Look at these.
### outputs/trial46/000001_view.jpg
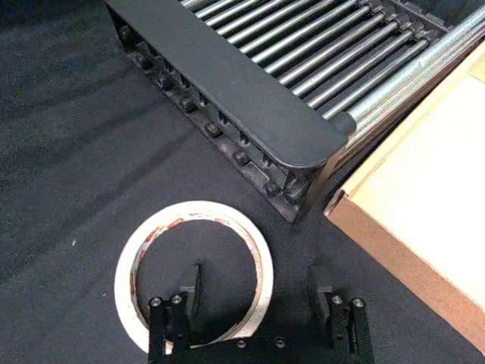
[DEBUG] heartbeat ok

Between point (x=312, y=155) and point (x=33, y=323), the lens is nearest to point (x=312, y=155).
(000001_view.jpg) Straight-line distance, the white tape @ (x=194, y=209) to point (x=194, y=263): 3.4 cm.
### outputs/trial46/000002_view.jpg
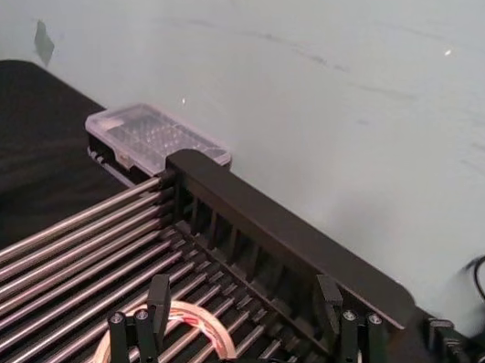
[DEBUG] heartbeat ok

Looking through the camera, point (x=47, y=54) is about 62.0 cm away.
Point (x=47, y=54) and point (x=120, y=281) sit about 50.8 cm from each other.
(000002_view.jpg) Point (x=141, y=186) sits 29.1 cm from the camera.
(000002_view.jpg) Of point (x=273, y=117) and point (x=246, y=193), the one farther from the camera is point (x=273, y=117).
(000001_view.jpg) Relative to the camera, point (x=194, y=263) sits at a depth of 18.7 cm.
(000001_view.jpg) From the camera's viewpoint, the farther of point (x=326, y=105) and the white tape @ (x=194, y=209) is point (x=326, y=105).
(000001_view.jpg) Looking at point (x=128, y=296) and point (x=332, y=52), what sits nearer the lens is point (x=128, y=296).
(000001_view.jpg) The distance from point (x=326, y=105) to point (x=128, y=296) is 20.1 cm.
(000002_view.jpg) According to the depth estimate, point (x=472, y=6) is 21.9 cm from the camera.
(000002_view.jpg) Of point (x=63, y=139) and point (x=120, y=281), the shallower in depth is point (x=120, y=281).
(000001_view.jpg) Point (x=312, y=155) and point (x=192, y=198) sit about 11.1 cm from each other.
